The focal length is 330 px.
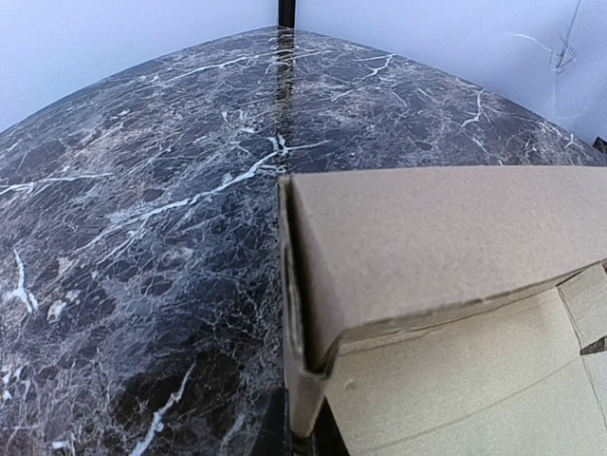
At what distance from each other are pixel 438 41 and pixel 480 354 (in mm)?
590

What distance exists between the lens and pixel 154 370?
0.143 metres

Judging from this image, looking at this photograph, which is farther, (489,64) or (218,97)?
(489,64)

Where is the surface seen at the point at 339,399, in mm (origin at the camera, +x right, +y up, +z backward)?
(19, -74, -129)

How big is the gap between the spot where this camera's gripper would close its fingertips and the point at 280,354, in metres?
0.063

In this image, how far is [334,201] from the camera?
0.238ft

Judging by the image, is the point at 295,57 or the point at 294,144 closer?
the point at 294,144

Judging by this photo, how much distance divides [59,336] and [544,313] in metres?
0.291

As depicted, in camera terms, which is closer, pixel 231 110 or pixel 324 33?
pixel 231 110

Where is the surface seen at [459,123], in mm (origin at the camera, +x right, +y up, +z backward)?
(194, 126, -338)

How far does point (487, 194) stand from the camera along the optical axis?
0.079m

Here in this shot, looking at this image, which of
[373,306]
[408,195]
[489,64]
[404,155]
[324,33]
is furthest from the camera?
[324,33]

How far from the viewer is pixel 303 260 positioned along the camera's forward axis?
63mm

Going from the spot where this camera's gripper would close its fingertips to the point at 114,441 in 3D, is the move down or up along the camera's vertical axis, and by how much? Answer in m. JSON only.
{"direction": "down", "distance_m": 0.046}

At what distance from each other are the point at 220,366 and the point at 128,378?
0.161ft

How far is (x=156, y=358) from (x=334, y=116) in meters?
0.277

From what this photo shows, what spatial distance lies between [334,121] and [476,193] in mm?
257

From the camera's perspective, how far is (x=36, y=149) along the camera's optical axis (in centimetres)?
28.1

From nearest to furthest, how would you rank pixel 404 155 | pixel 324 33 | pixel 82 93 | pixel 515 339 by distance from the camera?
1. pixel 515 339
2. pixel 404 155
3. pixel 82 93
4. pixel 324 33

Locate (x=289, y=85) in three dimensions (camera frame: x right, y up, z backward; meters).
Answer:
(-0.007, 0.179, -0.379)

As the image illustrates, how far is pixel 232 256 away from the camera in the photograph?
19.5 centimetres

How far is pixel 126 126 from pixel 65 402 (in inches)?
10.87

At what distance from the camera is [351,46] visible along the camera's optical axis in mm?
532

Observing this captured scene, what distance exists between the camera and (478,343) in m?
0.147

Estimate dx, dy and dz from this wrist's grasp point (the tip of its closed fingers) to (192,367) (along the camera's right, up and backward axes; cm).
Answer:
(-5.4, -1.4, -5.4)

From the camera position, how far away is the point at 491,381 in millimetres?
133

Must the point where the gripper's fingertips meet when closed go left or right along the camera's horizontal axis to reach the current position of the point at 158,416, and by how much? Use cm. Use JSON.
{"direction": "left", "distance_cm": 6.7}
